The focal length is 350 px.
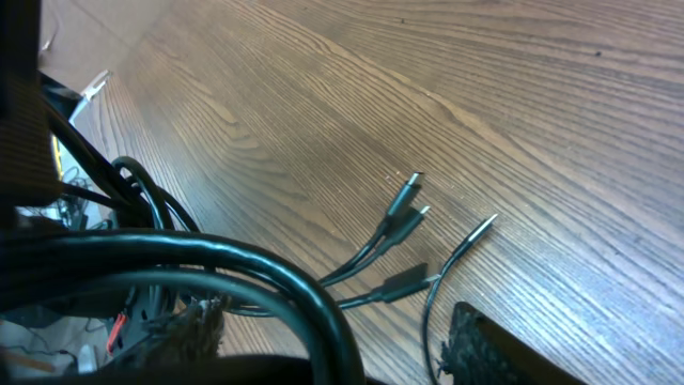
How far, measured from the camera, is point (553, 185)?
0.868 ft

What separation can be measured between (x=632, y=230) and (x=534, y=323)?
0.090 m

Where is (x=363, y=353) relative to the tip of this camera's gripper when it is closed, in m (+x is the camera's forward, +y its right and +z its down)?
(0.185, 0.020, 0.097)

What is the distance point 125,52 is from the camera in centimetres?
75.2

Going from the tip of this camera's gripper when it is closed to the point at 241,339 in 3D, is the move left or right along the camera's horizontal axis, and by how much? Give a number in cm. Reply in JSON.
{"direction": "left", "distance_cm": 9.6}

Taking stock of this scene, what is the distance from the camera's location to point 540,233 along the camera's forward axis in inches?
10.07

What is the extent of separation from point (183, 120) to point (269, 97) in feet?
0.564

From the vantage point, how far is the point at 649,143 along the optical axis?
246 millimetres

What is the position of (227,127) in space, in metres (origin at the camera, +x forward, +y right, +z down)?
(0.481, -0.156, -0.087)

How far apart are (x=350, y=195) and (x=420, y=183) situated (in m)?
0.071

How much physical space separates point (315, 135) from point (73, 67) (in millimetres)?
635

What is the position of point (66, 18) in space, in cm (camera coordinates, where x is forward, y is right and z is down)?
(66.3, -52.6, -33.2)

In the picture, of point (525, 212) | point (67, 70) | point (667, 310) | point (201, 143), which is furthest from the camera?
point (67, 70)

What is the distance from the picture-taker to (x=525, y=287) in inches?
9.73

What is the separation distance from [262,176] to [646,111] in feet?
1.172

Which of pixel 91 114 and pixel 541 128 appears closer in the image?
pixel 541 128

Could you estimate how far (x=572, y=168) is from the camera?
10.34 inches

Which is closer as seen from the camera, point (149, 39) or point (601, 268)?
point (601, 268)

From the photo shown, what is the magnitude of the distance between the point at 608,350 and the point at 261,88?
0.453 metres

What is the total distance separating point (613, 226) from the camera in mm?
237

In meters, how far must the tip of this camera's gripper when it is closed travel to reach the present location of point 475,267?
0.204

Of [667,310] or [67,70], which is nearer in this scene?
[667,310]

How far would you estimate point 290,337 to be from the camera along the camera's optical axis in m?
0.315

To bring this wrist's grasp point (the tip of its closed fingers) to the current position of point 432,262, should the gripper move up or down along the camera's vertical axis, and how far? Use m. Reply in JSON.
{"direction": "down", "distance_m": 0.024}

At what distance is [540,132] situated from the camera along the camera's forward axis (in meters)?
0.284

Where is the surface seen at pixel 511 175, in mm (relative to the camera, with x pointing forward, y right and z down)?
(281, 140, -12)

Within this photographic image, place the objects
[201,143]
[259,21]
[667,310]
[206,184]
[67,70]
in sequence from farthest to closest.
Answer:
[67,70] → [259,21] → [201,143] → [206,184] → [667,310]
